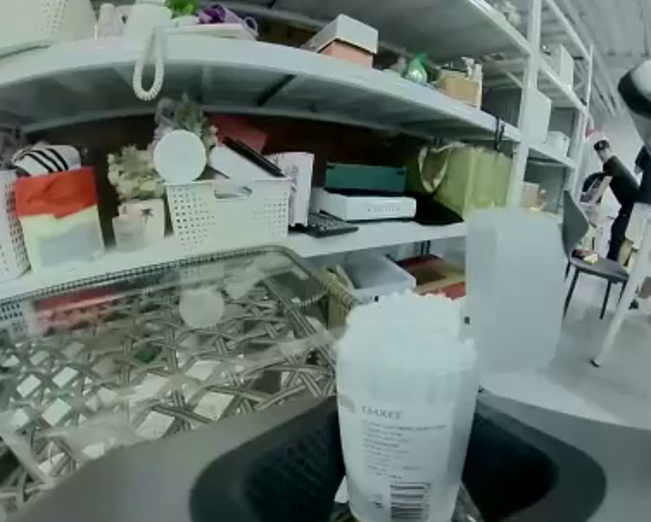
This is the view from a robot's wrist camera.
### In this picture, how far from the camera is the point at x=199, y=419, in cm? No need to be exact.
approximately 16 centimeters

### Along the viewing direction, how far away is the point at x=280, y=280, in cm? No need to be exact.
approximately 32 centimeters

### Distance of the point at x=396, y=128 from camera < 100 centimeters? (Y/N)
N

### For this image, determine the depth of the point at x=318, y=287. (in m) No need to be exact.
approximately 0.30 meters

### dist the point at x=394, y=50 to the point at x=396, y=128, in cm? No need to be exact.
approximately 41 centimeters

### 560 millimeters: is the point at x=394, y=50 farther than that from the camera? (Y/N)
Y

